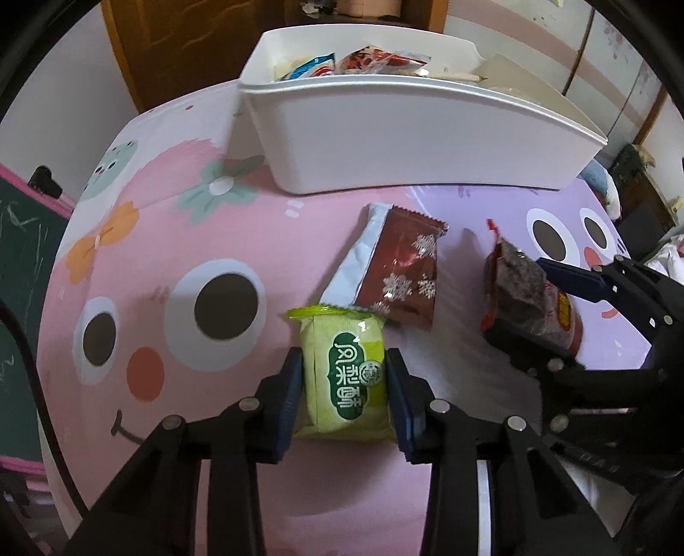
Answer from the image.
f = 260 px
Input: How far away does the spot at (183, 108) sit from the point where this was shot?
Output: 26.0 cm
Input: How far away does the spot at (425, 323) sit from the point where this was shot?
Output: 11.9 cm
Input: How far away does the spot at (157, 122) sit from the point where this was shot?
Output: 25.1 cm
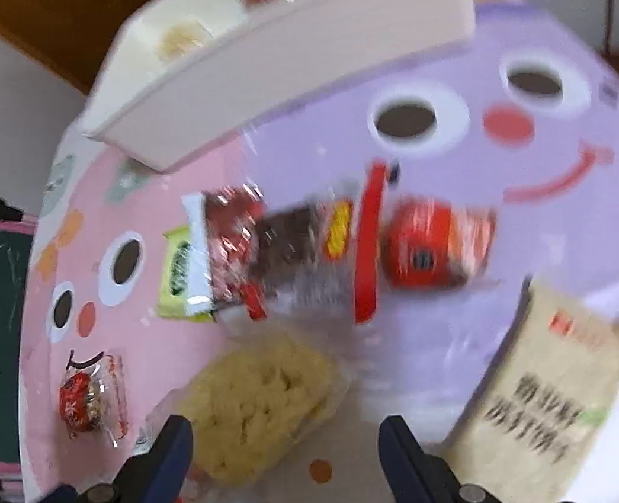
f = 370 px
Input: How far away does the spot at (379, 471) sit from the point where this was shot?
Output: 14.5 cm
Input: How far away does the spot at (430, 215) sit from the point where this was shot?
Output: 15.6 cm
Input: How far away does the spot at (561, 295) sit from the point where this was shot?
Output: 13.7 cm
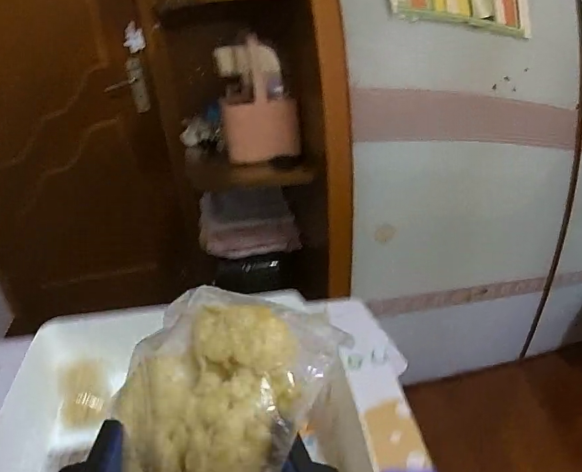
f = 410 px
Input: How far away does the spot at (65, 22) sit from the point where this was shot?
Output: 110.2 cm
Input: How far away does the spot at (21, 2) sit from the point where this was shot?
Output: 102.0 cm
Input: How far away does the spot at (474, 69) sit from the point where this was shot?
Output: 82.2 cm
